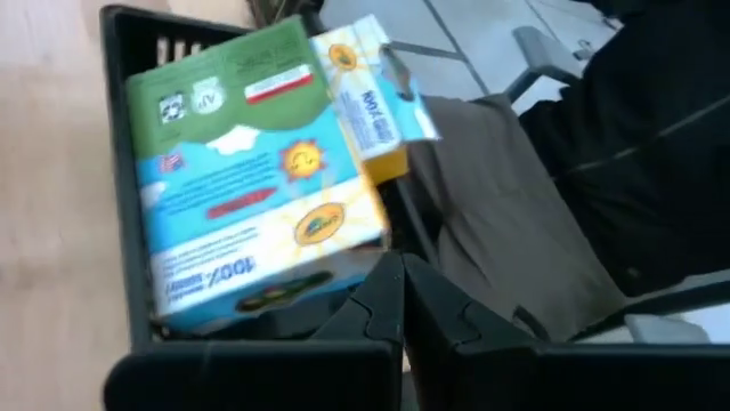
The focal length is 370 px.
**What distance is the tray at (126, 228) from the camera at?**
11.2 cm

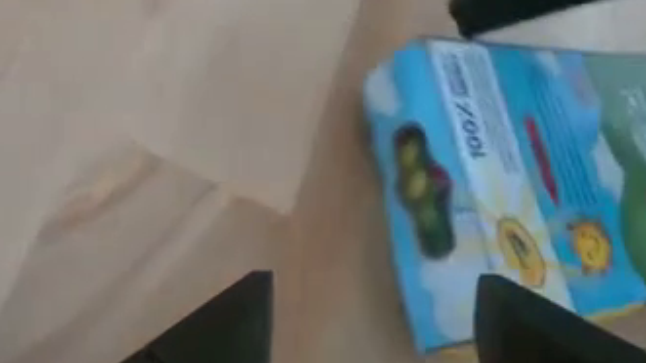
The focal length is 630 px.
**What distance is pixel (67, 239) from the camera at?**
12.3 cm

